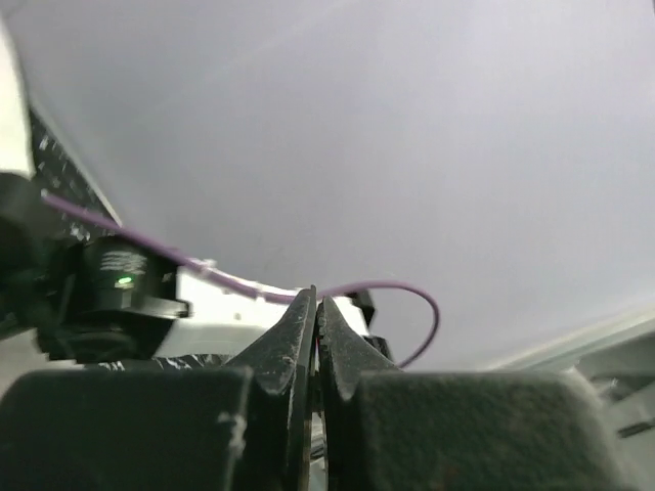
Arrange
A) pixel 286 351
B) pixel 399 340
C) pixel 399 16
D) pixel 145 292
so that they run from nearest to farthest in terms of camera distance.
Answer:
pixel 286 351 → pixel 145 292 → pixel 399 16 → pixel 399 340

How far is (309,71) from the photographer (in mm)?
696

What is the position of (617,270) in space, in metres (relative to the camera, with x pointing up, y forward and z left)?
(-0.045, 0.797, -0.599)

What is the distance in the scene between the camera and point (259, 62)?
0.69 meters

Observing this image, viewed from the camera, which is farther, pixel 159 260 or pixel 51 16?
pixel 51 16

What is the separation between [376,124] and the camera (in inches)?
28.37

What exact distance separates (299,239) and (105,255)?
536 mm

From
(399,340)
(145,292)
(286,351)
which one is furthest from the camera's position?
(399,340)

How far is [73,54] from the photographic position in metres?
0.69

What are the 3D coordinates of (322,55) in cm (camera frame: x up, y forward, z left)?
(33.1, 68.7, -0.5)

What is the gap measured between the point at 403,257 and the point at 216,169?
40.2 centimetres

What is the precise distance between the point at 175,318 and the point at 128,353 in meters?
0.04

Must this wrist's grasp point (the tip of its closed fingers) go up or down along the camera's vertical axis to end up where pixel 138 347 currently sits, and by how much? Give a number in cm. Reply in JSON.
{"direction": "down", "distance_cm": 5.0}

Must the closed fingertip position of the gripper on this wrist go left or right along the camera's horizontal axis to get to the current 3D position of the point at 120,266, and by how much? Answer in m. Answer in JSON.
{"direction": "left", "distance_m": 0.133}

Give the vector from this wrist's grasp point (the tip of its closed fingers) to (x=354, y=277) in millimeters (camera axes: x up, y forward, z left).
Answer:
(-41, 670, -72)

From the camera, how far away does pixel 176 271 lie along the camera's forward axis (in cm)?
30.0

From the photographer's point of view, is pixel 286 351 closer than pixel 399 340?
Yes

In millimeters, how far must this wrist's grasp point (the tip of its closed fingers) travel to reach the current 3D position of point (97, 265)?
188

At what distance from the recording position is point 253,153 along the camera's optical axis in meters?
0.74

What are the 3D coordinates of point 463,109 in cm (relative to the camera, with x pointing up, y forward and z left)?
(24.5, 70.7, -25.3)

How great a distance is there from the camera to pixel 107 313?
249 millimetres

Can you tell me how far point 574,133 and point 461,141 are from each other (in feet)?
0.66

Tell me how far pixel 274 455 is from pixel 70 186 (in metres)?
0.72

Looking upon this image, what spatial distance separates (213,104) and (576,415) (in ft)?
2.52

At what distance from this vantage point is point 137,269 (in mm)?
274

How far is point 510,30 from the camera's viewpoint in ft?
2.16

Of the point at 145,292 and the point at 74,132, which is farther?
the point at 74,132
